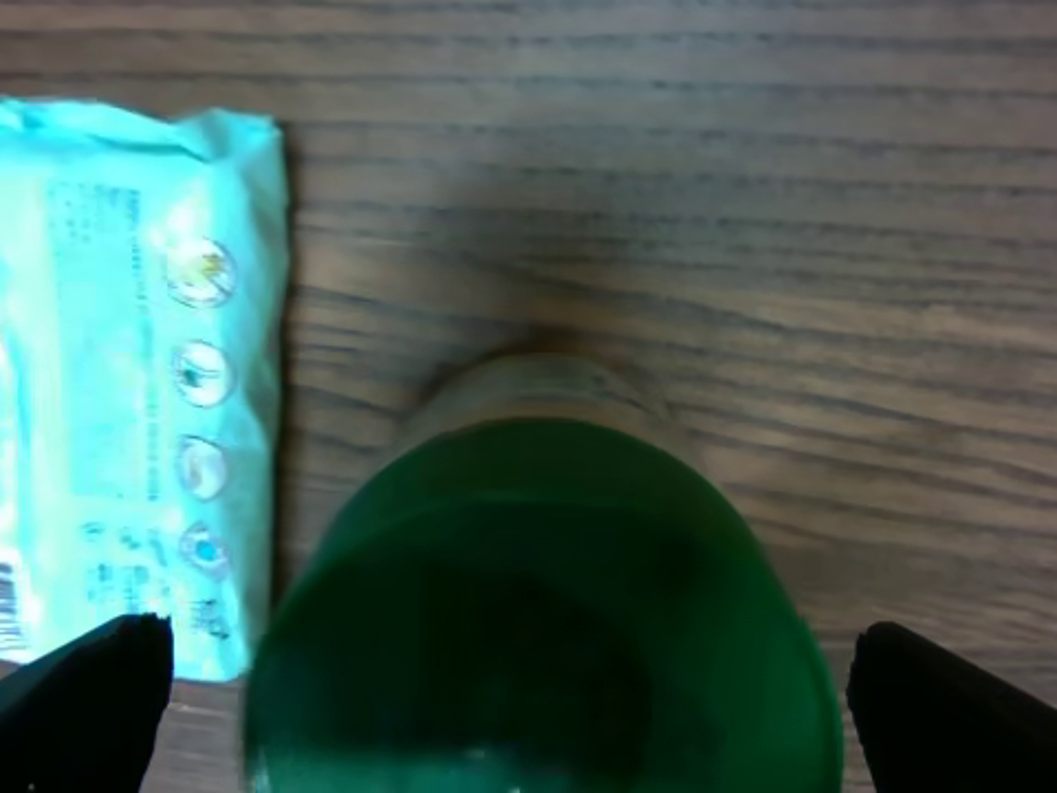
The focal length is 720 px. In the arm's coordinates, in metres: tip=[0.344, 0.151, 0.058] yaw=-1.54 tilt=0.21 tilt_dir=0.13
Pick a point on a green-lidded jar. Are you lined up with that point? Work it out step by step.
Green-lidded jar: at (536, 639)
Going straight down, the gripper lands at: (520, 489)
Error right in the image ~ 0.003 m
Error up in the image ~ 0.019 m (measured parallel to the ground, though from here the point appears below the landing spot)
Image right, in the arm's axes = (cos(yaw), sin(yaw)) = (cos(-1.54), sin(-1.54)) = (0.031, -1.000)
Image up, in the arm's axes = (-sin(yaw), cos(yaw)) = (1.000, 0.031)
Move = error right * image right + error up * image up = 0.003 * (0.031, -1.000) + 0.019 * (1.000, 0.031) = (0.019, -0.002) m
New position = tip + move = (0.344, 0.151) + (0.019, -0.002) = (0.363, 0.149) m
Distance to move = sqrt(0.019**2 + (-0.002)**2) = 0.019 m
Lined up (within 0.02 m)? 0.019 < 0.02, so yes
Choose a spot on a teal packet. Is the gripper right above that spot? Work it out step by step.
Teal packet: at (75, 219)
Going straight down, the gripper lands at: (520, 489)
Error right in the image ~ -0.079 m
Error up in the image ~ 0.057 m
Image right, in the arm's axes = (cos(yaw), sin(yaw)) = (cos(-1.54), sin(-1.54)) = (0.031, -1.000)
Image up, in the arm's axes = (-sin(yaw), cos(yaw)) = (1.000, 0.031)
Move = error right * image right + error up * image up = -0.079 * (0.031, -1.000) + 0.057 * (1.000, 0.031) = (0.055, 0.081) m
New position = tip + move = (0.344, 0.151) + (0.055, 0.081) = (0.399, 0.232) m
Distance to move = sqrt(0.055**2 + 0.081**2) = 0.098 m
Lined up (within 0.02 m)? 0.098 >= 0.02, so no
